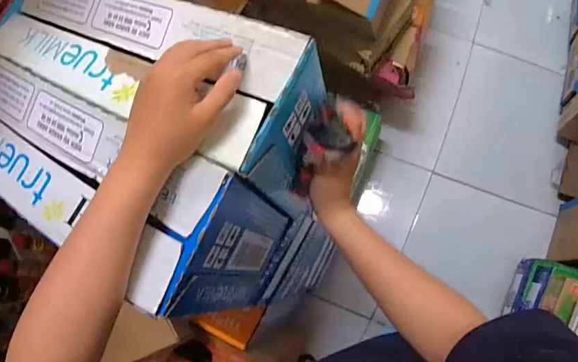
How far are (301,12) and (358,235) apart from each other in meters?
0.758

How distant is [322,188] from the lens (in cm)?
42.8

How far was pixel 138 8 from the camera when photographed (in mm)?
388

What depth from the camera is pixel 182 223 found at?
0.333m

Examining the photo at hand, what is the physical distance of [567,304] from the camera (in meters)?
0.758

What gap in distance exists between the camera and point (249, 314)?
886mm

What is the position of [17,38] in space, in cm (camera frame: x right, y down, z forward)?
(-33.1, -15.9, 41.8)

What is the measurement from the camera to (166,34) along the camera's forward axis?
379 millimetres

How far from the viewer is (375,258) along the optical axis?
428mm

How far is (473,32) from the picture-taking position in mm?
1332

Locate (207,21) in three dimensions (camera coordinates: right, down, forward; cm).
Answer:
(-7.5, -14.5, 36.4)

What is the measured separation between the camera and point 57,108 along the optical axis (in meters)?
0.377

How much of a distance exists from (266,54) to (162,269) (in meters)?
0.198

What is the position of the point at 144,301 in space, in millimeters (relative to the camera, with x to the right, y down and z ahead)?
(-110, 98, 311)

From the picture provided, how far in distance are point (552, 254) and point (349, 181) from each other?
1.028 meters

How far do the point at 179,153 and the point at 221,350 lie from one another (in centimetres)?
66.2
